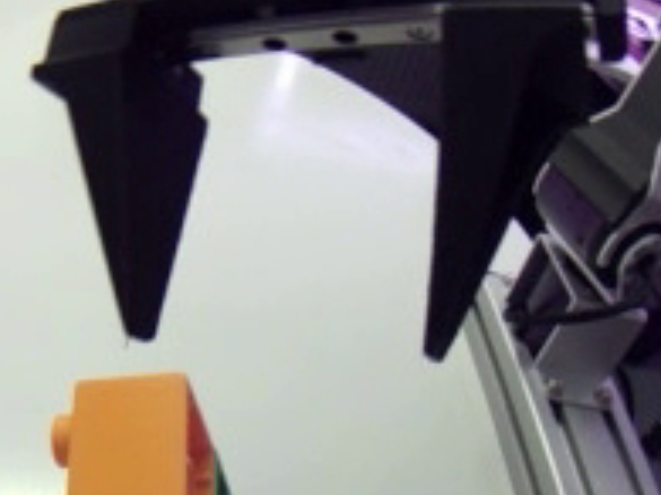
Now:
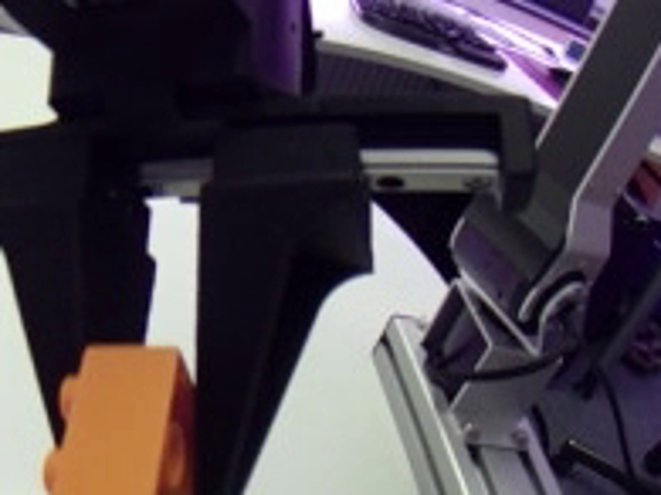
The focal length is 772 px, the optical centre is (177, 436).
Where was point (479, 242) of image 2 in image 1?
[562, 184]
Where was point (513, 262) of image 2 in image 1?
[594, 204]
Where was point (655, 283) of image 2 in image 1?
out of view
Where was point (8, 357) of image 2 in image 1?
[92, 304]
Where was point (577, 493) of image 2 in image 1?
out of view
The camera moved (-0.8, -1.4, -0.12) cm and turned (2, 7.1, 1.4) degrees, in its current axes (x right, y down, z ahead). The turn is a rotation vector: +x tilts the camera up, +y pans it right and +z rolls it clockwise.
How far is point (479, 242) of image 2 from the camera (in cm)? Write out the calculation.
In image 1: (562, 184)
Lens distortion: too large to triangulate
Estimated depth ≈ 38.7 cm
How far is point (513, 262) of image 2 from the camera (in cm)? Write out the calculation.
In image 1: (594, 204)
Lens distortion: too large to triangulate
Estimated depth ≈ 36.6 cm
